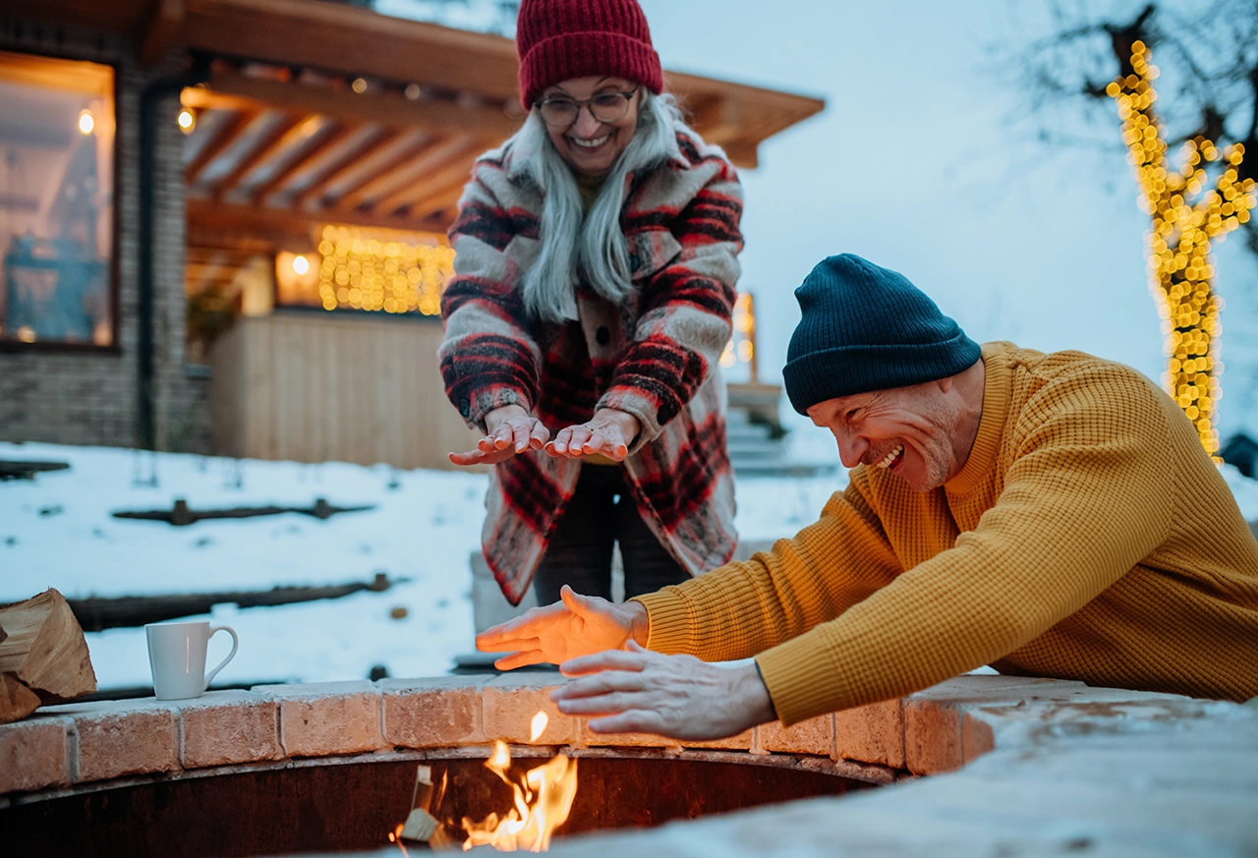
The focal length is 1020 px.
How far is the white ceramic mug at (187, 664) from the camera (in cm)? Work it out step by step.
Endpoints: (147, 643), (238, 643)
True size ~ 15.6 cm
Apparent size = 238 - 147 = 91 px
Depth = focal length * true size / apparent size = 1020 * 15.6 / 91 = 174.9 cm
